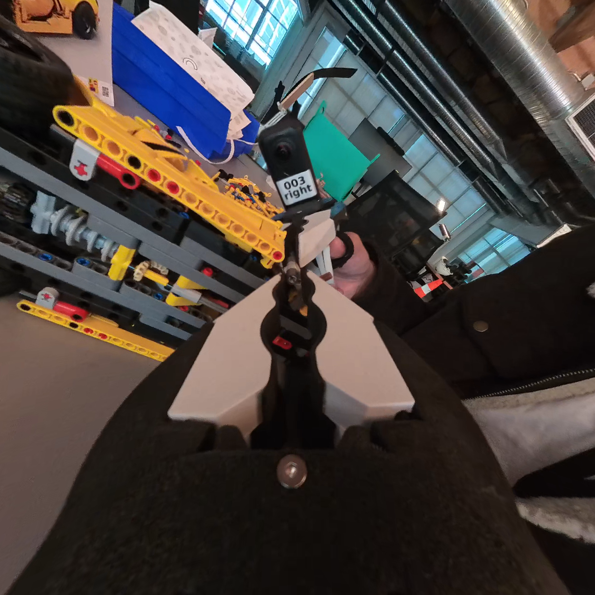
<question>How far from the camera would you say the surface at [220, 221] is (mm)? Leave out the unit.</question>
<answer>123</answer>
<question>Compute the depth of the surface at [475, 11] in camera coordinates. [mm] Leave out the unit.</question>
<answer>2443</answer>
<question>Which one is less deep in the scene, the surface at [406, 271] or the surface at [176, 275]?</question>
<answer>surface at [176, 275]</answer>
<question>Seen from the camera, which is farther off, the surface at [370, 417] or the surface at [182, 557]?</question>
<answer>surface at [370, 417]</answer>
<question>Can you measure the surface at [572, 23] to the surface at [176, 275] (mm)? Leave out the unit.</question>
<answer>4672</answer>
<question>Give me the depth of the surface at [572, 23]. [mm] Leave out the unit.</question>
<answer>2549</answer>
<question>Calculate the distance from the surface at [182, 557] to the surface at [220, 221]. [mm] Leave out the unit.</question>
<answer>117</answer>
